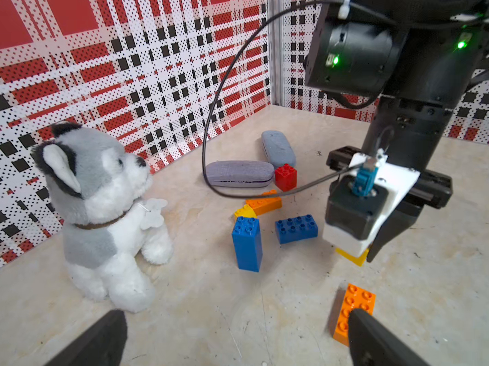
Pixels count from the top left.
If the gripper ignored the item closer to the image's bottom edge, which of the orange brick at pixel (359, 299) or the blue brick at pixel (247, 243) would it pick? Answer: The blue brick.
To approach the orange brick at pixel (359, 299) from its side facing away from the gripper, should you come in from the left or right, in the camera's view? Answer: Right.
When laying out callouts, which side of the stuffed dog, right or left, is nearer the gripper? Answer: Right.
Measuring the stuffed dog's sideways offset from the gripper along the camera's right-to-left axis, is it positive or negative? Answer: Positive.
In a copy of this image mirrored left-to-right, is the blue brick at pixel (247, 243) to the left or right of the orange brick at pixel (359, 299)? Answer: Right.
